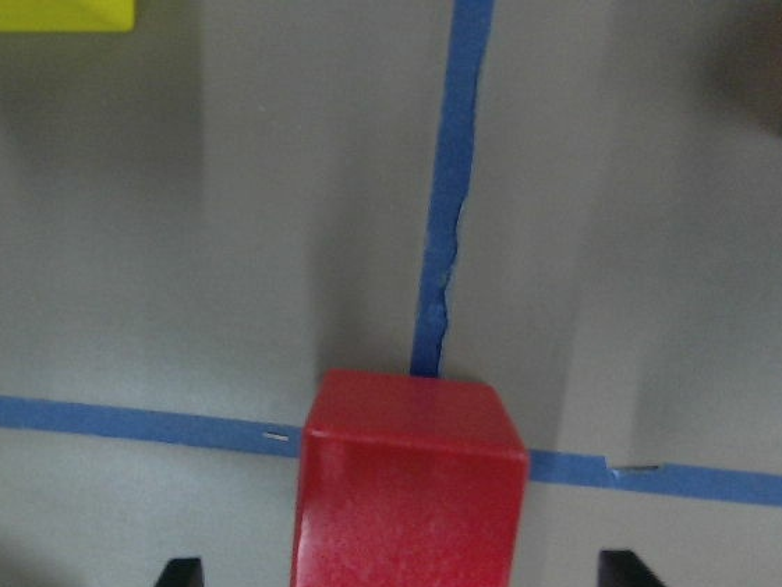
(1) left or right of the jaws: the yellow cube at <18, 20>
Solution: Left.
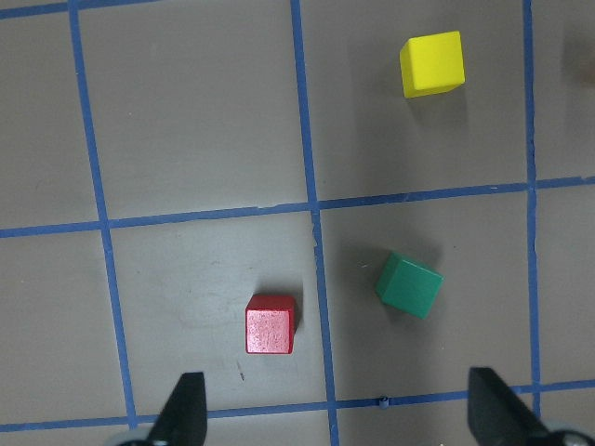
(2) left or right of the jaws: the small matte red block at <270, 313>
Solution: Left.
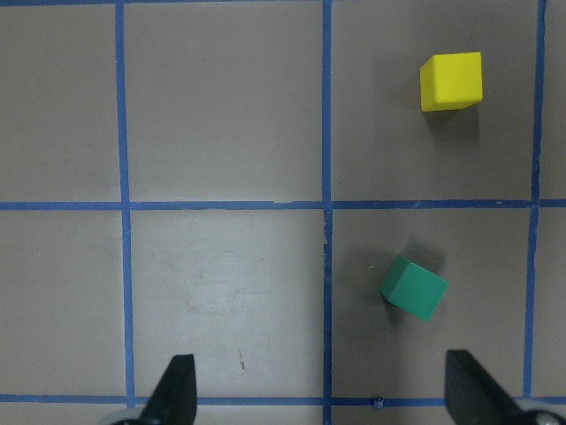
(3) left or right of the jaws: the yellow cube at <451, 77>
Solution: Right.
